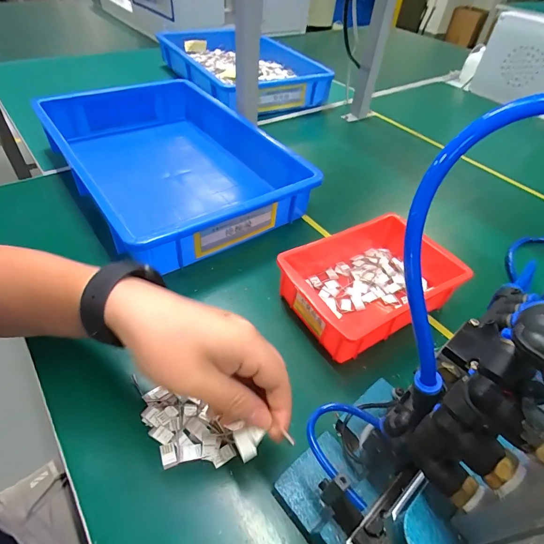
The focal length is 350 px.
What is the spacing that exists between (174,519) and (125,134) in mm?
621

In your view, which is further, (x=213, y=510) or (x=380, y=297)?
(x=380, y=297)

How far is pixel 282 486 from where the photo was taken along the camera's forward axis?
0.279m

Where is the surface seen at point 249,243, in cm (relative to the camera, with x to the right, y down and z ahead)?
(-3.2, -4.1, 49.7)

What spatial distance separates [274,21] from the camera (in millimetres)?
1156

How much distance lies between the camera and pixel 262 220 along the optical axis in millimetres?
484

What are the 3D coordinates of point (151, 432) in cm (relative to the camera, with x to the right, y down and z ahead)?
(-10.7, 14.2, 30.9)

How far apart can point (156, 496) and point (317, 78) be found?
840mm

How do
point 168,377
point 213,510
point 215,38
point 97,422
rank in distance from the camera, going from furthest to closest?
point 215,38
point 97,422
point 213,510
point 168,377

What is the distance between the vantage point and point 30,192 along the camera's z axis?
53.3 centimetres

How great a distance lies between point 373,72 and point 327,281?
1.938ft

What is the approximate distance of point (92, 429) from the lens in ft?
1.023

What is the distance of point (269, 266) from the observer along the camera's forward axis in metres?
0.476

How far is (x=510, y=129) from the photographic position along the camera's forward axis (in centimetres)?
108.2

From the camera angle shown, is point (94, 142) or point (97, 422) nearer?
point (97, 422)

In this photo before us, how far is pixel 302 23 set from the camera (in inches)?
50.96

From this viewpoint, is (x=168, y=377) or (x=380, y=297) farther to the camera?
(x=380, y=297)

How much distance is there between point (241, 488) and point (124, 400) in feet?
0.434

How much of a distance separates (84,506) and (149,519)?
0.053 m

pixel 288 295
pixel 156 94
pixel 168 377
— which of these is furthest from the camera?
pixel 156 94

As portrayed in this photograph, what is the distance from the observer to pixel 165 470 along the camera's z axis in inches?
11.58

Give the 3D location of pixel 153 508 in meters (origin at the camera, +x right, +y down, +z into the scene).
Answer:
(-0.094, 0.188, 0.278)

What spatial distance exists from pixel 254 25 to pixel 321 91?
29.8cm
